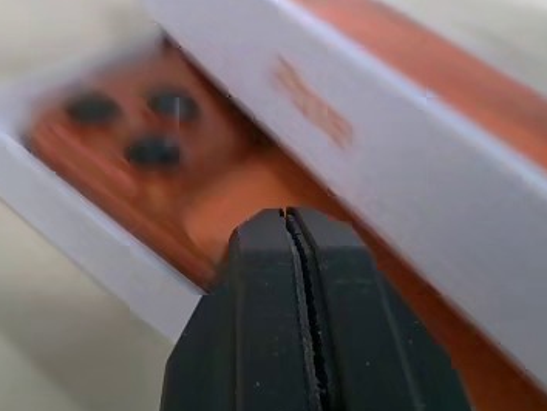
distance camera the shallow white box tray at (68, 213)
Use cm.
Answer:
13.3 centimetres.
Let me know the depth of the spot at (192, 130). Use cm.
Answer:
14.2 centimetres.
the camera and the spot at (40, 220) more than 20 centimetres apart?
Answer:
No.
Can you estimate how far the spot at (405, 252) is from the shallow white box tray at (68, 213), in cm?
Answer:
7.3 centimetres.
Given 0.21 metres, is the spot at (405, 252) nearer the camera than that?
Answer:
Yes.
